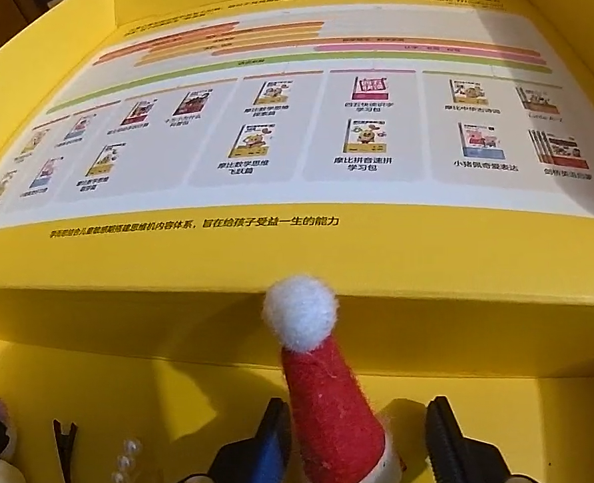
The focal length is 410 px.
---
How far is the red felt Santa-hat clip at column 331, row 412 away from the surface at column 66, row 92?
roughly 244 mm
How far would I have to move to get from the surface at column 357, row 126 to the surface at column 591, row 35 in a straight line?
roughly 132 mm
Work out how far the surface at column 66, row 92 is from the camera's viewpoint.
roughly 219 mm
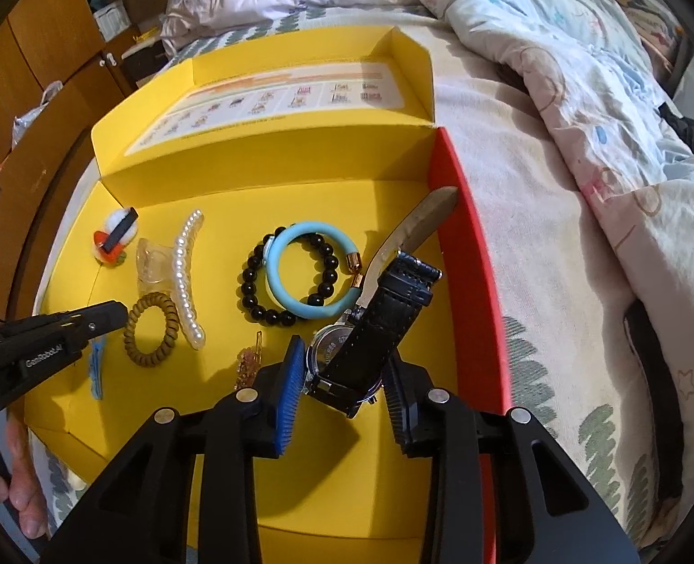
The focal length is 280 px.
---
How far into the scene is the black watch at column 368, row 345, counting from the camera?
roughly 102 mm
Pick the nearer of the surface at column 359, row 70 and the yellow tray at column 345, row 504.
the yellow tray at column 345, row 504
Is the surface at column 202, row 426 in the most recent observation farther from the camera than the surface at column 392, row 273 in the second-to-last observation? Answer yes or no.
no
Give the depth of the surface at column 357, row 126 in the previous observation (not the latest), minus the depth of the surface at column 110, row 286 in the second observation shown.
-64 mm
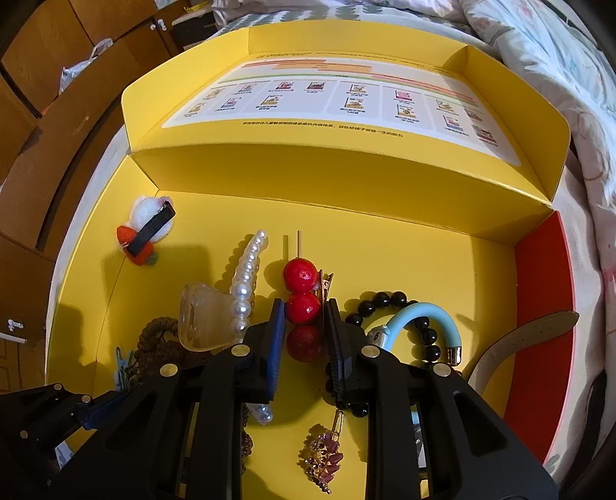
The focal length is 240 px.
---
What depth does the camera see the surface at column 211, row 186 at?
roughly 174 mm
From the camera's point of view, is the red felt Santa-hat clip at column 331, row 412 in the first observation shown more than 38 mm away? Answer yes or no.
yes
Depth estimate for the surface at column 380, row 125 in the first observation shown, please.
roughly 127 mm
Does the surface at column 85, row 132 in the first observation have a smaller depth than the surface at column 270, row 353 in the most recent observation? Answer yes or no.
no
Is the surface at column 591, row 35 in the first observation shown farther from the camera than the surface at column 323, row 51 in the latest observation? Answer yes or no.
no
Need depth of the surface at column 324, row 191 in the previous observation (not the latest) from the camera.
roughly 212 mm
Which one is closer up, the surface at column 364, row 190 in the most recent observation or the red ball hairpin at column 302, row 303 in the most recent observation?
the red ball hairpin at column 302, row 303 in the most recent observation
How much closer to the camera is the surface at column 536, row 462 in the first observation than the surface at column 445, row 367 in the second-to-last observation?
47 mm
